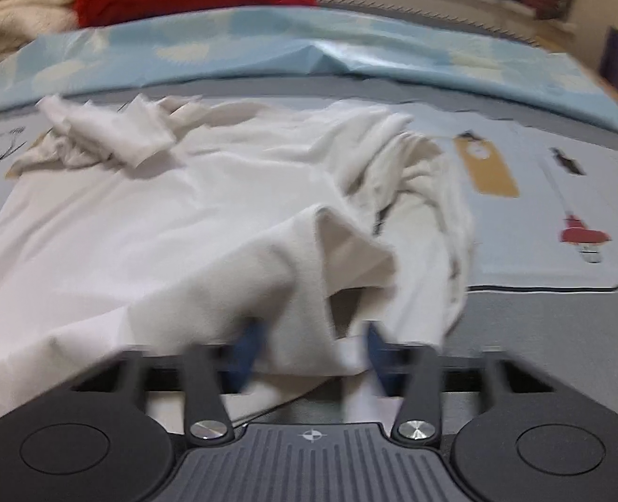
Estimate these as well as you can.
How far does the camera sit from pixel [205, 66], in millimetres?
512 millimetres
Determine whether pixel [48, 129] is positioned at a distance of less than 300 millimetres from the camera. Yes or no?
no
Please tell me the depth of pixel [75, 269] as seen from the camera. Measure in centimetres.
25.3 centimetres
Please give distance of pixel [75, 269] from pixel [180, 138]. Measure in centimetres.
19.7 centimetres
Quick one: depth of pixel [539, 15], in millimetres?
848 millimetres
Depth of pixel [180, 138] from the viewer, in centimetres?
37.6 centimetres
